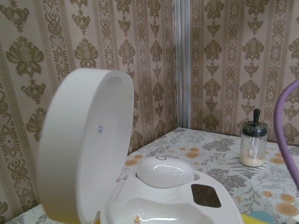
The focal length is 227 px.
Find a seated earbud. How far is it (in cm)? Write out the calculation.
Location: (165, 171)
Edges: (137, 172), (193, 172)
Size in the image = 193 - 137 = 56 px
Physical size: about 2.1 cm
Distance from the camera = focal length * physical size / size in the image = 227 * 2.1 / 56 = 8.5 cm
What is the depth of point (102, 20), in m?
0.56
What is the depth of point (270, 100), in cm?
76.4
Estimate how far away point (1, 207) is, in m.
0.43
